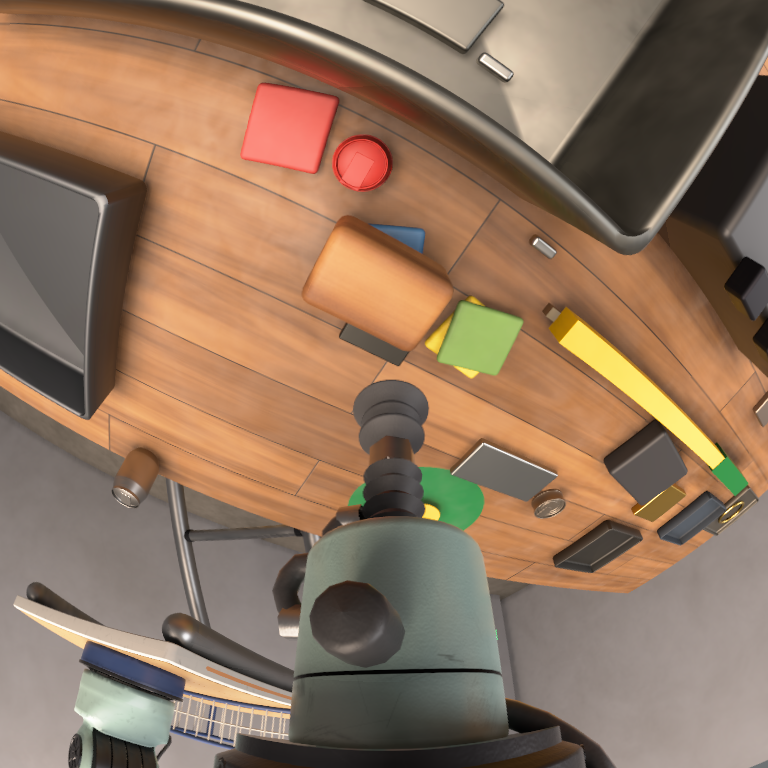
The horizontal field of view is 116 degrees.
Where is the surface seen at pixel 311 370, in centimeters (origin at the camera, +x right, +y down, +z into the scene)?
(-6.7, -1.2, 34.4)

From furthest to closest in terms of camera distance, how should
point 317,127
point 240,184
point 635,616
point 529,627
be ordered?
point 529,627 > point 635,616 > point 240,184 > point 317,127

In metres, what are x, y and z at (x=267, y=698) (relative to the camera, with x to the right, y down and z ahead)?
(-0.185, 0.500, 0.436)

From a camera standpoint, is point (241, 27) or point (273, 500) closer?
point (241, 27)

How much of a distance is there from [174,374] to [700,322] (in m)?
0.558

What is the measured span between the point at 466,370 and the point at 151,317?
0.978 feet

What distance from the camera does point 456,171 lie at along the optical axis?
0.240 metres

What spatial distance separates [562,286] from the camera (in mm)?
292

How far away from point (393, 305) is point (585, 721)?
2.567 meters

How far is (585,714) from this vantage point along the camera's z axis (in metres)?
1.379

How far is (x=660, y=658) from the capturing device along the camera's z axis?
4.037 ft

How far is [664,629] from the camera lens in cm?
131.2

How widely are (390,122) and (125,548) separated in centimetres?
200.4

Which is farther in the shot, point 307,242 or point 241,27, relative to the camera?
point 307,242

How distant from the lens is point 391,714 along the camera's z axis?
0.128ft

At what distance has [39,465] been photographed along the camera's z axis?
1.384 m

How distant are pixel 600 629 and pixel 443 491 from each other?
2.170 m

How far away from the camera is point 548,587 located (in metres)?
2.186

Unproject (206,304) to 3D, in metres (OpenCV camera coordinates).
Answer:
(-0.155, -0.069, 0.302)

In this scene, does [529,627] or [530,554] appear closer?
[530,554]

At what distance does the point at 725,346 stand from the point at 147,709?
2.883 feet

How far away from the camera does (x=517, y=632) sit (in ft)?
7.206

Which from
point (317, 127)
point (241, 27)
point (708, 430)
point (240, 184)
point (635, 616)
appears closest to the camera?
point (241, 27)
